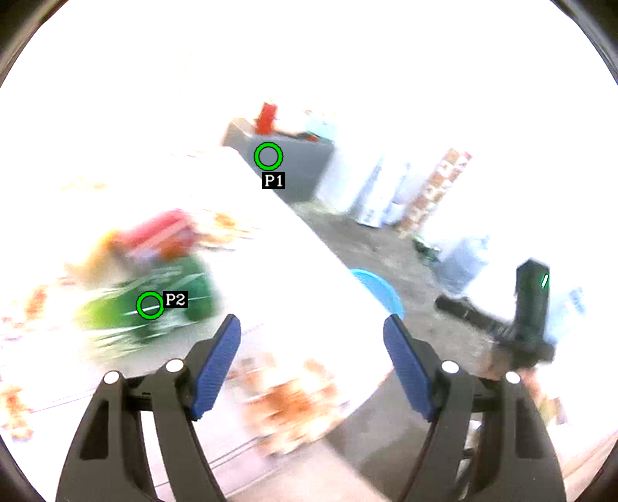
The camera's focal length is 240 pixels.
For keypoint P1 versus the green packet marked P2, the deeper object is keypoint P1.
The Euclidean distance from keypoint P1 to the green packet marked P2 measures 1000 mm.
